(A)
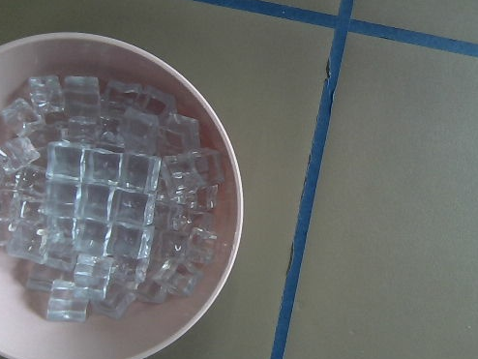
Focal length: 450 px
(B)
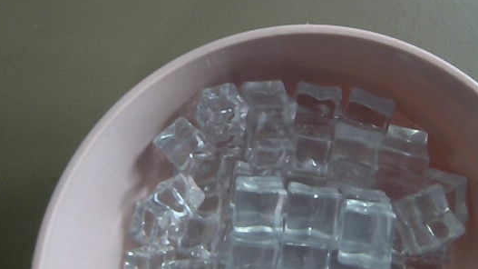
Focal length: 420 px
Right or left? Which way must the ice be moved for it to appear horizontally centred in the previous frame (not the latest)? right
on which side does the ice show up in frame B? right
